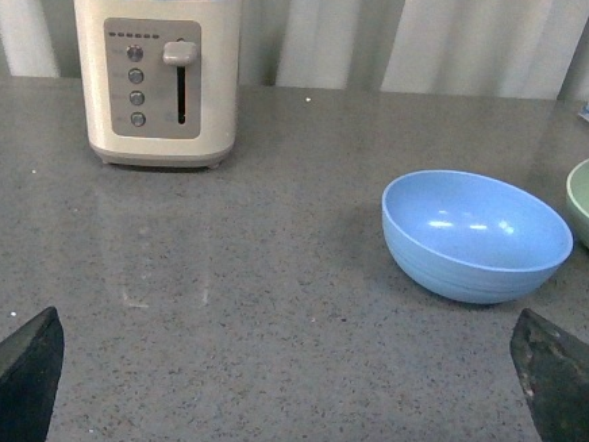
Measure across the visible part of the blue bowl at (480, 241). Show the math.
Real size: about 12.7 cm
Opposite edges: (382, 208), (558, 267)
Apparent size = sqrt((558 - 382)^2 + (267 - 208)^2) = 186 px
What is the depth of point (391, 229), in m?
0.382
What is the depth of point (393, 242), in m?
0.384
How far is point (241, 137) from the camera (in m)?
0.633
